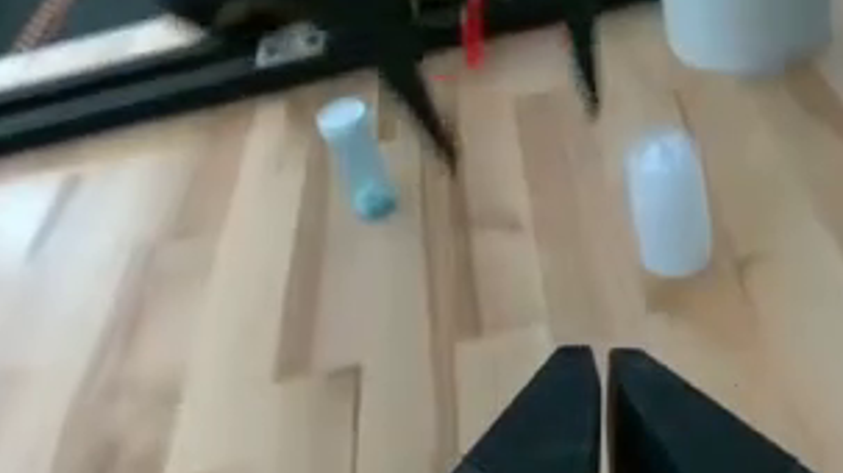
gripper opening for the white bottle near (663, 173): 31 millimetres
